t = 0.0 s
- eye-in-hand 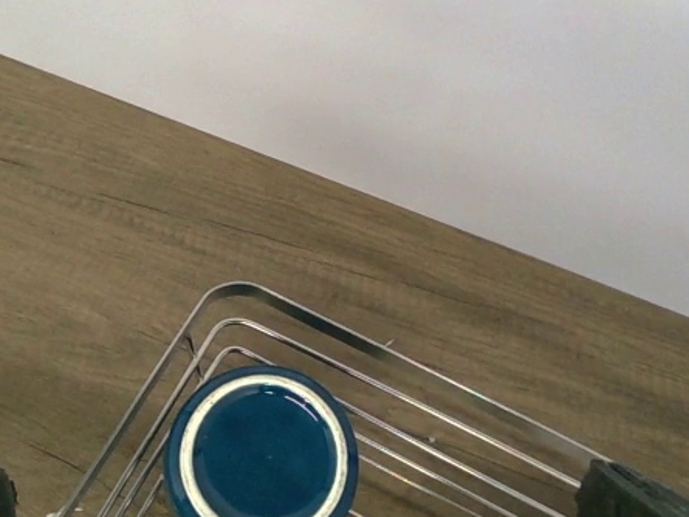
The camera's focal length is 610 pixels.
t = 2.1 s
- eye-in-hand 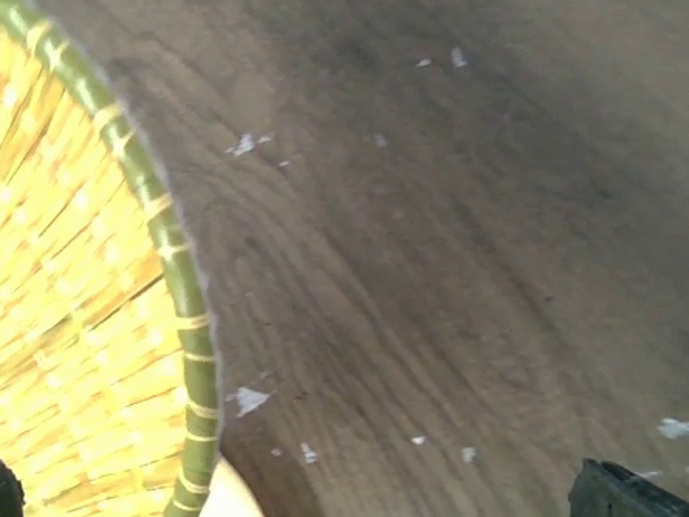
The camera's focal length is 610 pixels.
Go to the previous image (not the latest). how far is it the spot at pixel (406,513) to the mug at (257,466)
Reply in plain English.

Roughly 6.0 in in a straight line.

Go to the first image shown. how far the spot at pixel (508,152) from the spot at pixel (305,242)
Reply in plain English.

About 5.9 in.

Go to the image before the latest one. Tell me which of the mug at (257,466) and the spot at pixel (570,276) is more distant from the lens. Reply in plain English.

The spot at pixel (570,276), it's more distant.

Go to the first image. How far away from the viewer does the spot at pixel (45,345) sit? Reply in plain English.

Depth: 13.9 in.

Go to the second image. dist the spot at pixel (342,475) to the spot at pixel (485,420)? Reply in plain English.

About 2.8 in.

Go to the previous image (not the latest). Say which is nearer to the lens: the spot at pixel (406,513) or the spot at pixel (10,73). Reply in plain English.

The spot at pixel (406,513) is closest.

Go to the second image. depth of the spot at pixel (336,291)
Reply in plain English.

Roughly 12.8 in.

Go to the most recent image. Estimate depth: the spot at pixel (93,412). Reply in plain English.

I'd estimate 6.1 in.

